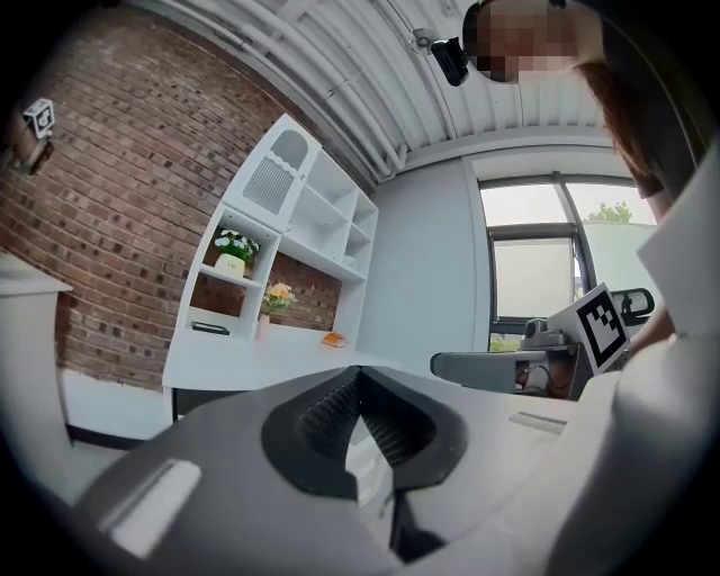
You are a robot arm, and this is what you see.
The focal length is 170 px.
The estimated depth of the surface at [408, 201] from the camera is 5.5 feet.
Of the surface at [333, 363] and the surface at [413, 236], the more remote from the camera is the surface at [413, 236].
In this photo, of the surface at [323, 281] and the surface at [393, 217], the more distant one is the surface at [393, 217].
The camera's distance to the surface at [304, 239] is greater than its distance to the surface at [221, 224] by 1.6 feet.
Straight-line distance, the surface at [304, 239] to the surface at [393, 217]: 3.4 feet.
